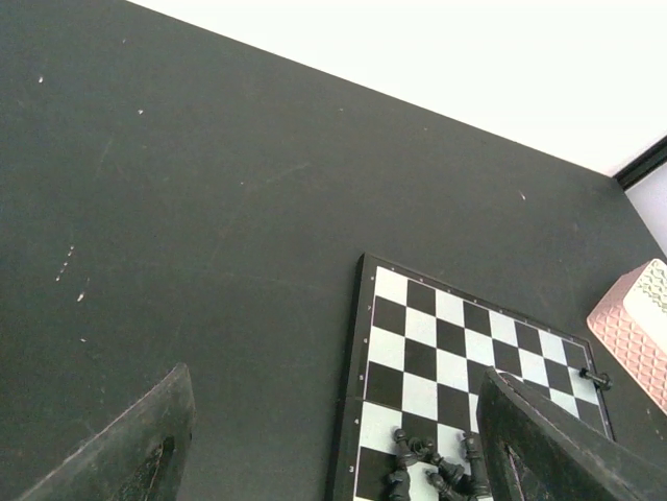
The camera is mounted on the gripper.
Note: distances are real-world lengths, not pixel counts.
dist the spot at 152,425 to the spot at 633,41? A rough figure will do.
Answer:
79 centimetres
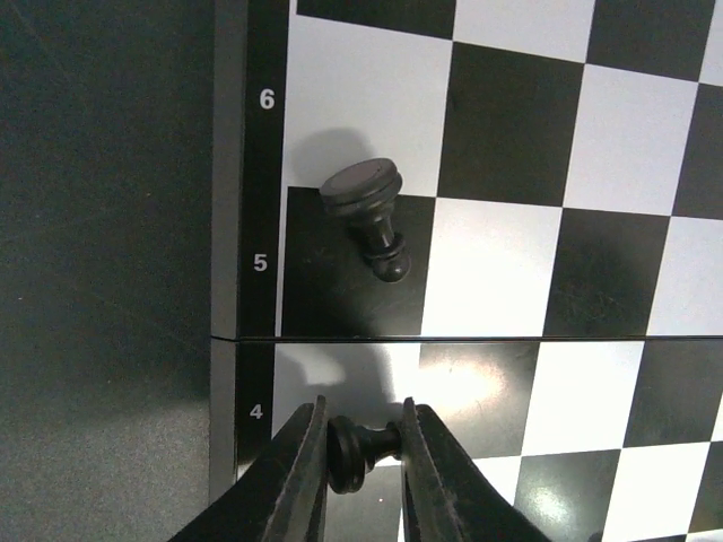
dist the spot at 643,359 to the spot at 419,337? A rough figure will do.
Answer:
6 centimetres
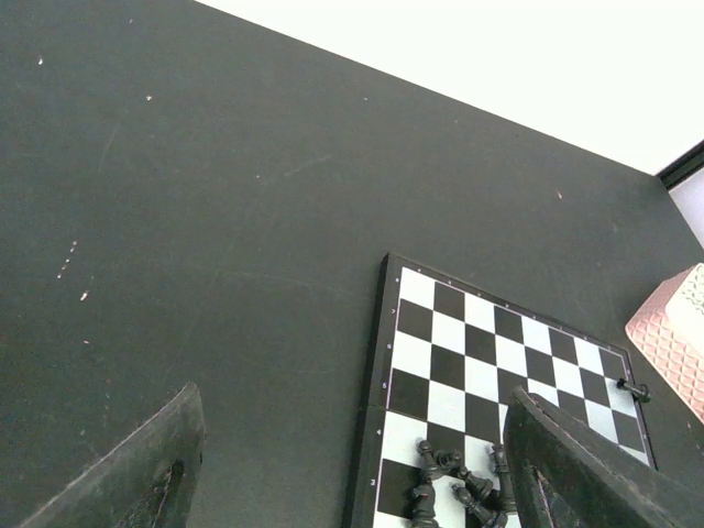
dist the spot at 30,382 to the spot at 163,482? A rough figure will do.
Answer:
22 centimetres
